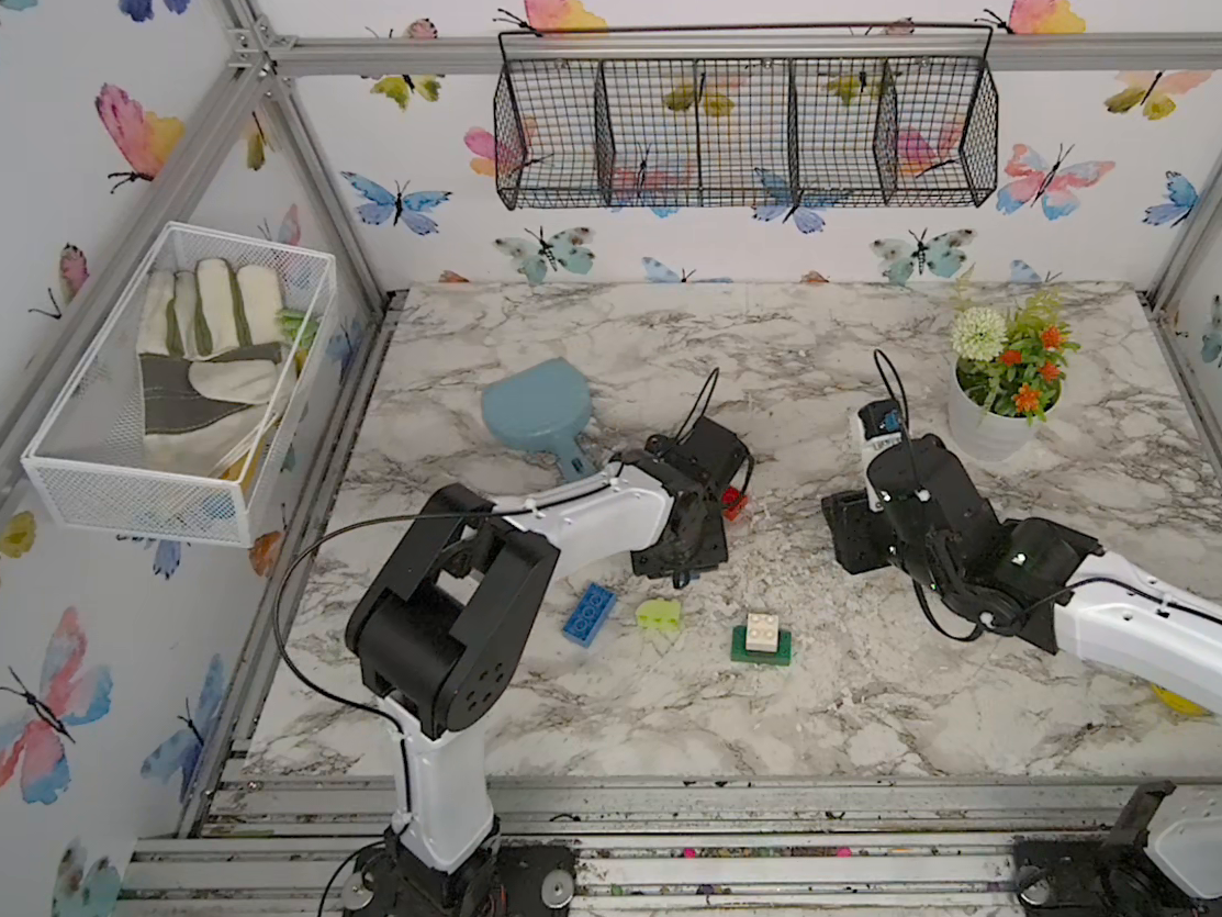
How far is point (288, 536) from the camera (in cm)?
104.2
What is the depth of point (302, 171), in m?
1.054
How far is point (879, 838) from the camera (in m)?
0.788
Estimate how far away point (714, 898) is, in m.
0.755
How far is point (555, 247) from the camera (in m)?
1.216
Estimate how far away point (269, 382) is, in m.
0.757
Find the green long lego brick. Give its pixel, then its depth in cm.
(781, 656), 88.1 cm
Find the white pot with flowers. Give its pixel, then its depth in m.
(1007, 377), 0.962 m
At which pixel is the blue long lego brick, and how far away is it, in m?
(587, 616), 0.907 m
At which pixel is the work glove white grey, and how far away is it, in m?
(211, 338), 0.785 m
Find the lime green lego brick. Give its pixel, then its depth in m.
(654, 613), 0.900 m
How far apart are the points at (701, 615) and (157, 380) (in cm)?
57.6
